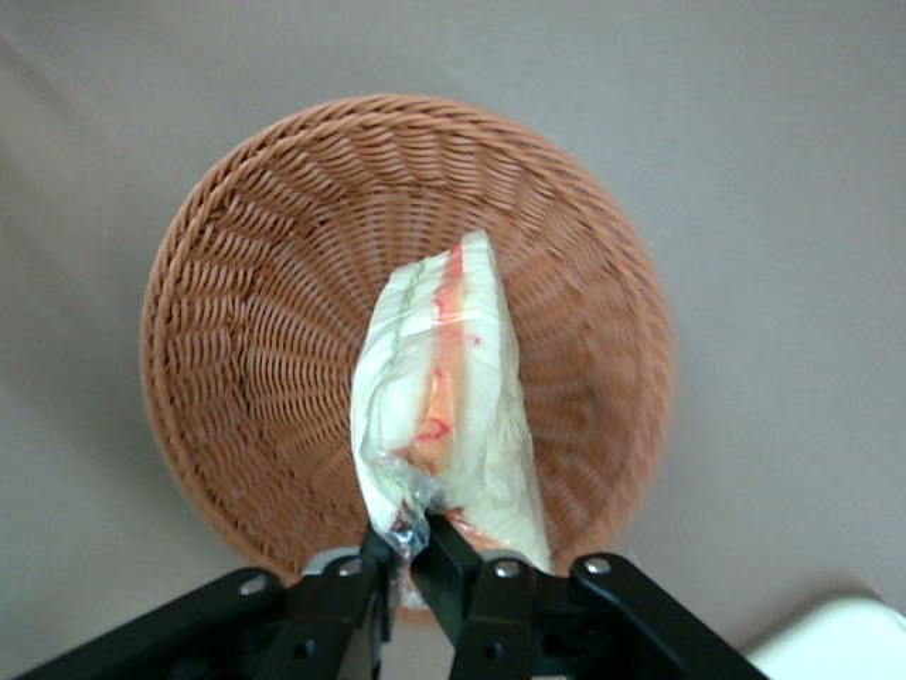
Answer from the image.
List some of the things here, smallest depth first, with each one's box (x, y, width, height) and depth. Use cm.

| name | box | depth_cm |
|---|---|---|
| brown wicker basket | [142, 96, 530, 485] | 34.0 |
| white plastic object | [747, 596, 159, 84] | 34.6 |

